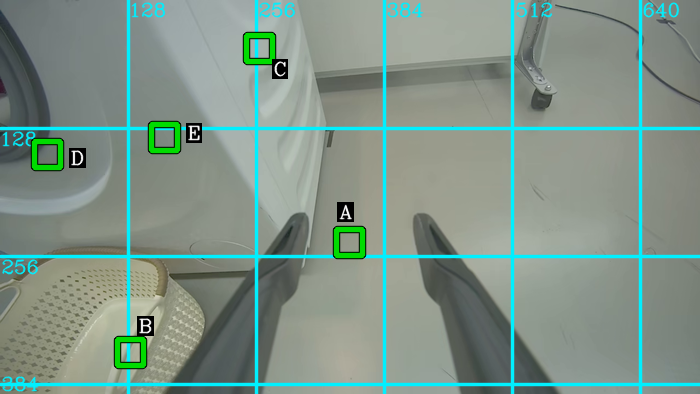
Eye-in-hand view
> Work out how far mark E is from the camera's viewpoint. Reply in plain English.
26.3 cm, roughly.
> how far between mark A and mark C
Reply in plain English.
It comes to 36.3 cm.
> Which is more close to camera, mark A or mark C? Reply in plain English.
Mark C, by the look of it.
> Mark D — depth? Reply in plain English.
Depth: 30.5 cm.
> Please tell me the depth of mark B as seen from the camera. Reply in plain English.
Mark B sits about 31.4 cm away.
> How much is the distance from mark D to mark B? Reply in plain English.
I get 25.9 cm.
